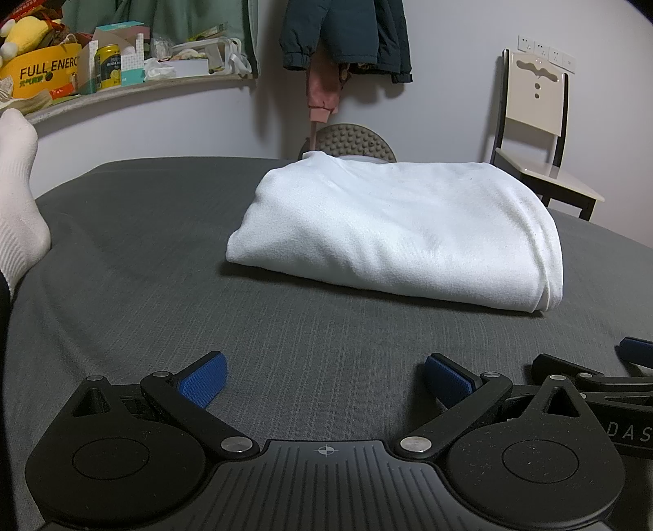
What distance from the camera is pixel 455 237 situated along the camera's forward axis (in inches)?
6.99

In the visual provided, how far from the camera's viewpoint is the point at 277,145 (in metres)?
1.332

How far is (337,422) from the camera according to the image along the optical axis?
12.1cm

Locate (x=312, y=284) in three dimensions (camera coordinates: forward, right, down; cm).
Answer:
(19.4, -0.8, 0.0)

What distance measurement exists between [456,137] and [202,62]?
1.114 metres

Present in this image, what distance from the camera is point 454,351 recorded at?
0.150 metres

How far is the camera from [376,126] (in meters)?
1.291

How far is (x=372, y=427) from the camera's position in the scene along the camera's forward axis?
11.9 centimetres

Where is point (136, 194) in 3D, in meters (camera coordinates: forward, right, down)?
(0.321, -0.234, -0.112)

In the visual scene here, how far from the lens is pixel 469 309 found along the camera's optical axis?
17.6cm

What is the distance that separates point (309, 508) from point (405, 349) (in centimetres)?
11.7

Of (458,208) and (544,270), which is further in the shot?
(458,208)

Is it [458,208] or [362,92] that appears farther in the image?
[362,92]

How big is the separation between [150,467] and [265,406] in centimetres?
8.0

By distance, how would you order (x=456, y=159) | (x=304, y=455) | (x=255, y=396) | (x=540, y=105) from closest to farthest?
(x=304, y=455), (x=255, y=396), (x=540, y=105), (x=456, y=159)

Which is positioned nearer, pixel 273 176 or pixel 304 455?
pixel 304 455

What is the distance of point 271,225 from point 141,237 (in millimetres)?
140

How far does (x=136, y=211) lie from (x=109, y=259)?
0.093 m

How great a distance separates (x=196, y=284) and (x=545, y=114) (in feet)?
4.932

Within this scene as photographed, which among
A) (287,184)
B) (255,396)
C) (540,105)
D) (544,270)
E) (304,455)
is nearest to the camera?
(304,455)

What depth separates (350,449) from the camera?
6.1cm

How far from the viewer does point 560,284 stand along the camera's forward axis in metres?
0.157

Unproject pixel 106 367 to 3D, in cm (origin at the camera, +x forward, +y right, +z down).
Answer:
(13.1, -11.8, 4.5)
